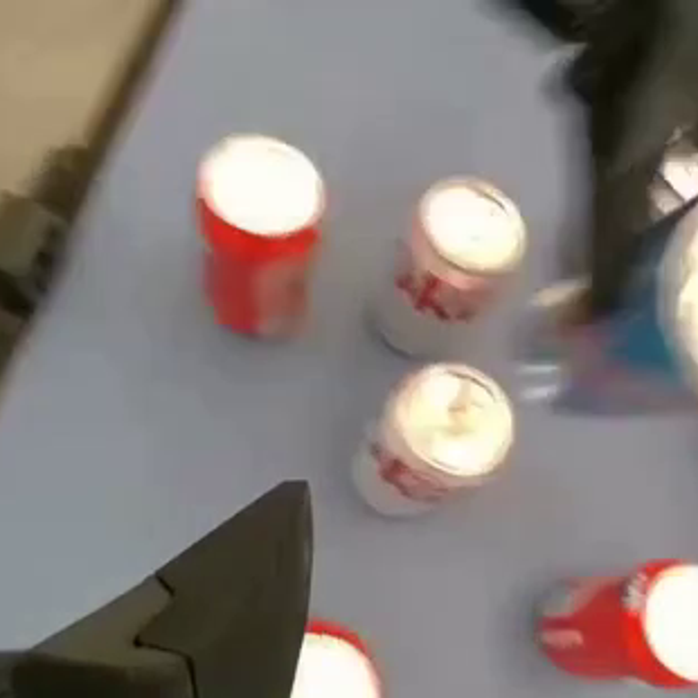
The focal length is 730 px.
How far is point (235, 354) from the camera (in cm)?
44.7
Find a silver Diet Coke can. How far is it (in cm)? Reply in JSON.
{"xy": [440, 435], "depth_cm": 34.5}
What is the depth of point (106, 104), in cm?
47.0
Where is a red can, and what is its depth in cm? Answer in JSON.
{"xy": [260, 183], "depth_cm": 35.2}
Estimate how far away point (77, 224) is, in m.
0.441
